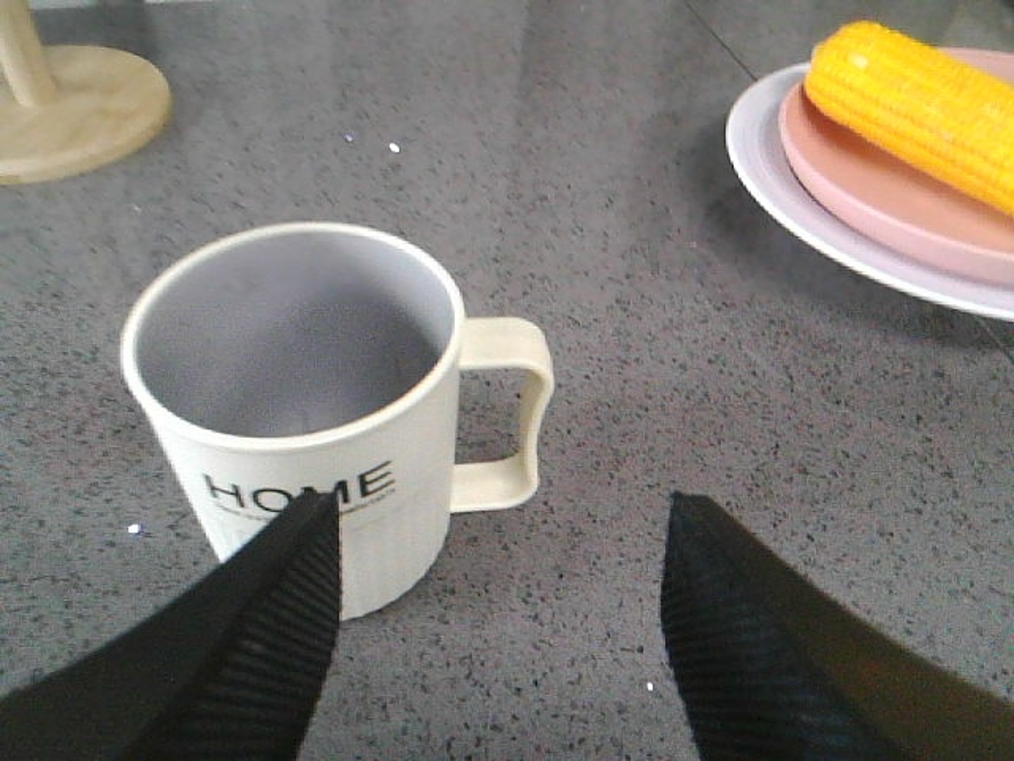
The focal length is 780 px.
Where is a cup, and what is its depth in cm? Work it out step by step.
Position in the image: (293, 357)
Opposite edges: (265, 227), (437, 554)
Size in pixels = sqrt((437 - 265)**2 + (554 - 227)**2) = 369 px
Actual size ~ 11.4 cm
Distance from the camera = focal length * actual size / size in pixels = 780 * 11.4 / 369 = 24.1 cm
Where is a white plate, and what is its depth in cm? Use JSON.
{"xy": [762, 167], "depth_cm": 36.6}
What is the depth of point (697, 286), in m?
0.360
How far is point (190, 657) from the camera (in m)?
0.071
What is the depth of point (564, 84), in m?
0.487
